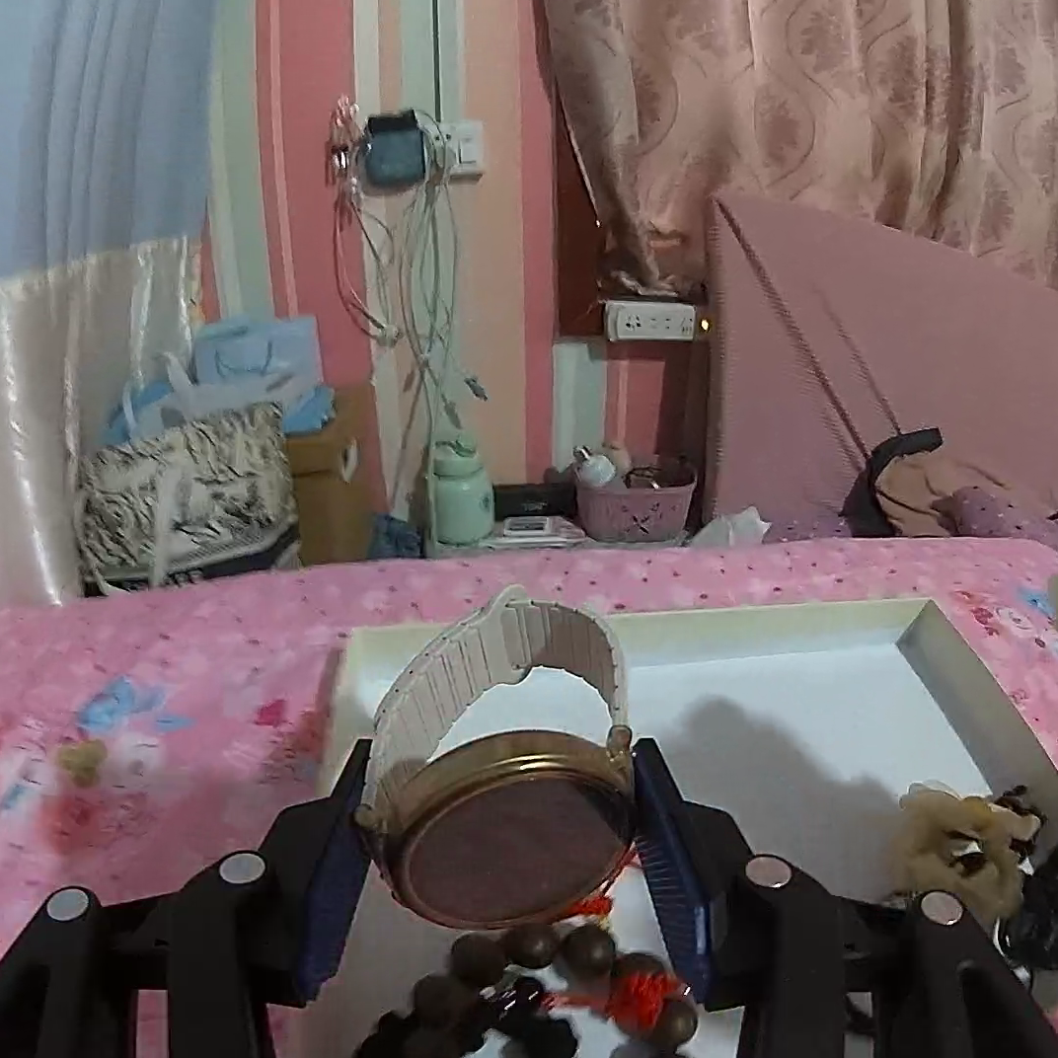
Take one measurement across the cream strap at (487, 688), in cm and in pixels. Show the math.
Real size: about 5.8 cm
Endpoints: (373, 736), (614, 636)
Size in pixels = sqrt((614 - 373)^2 + (736 - 636)^2) = 261 px
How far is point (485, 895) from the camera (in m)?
0.099
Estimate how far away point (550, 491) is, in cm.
103.8
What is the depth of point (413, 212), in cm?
77.7
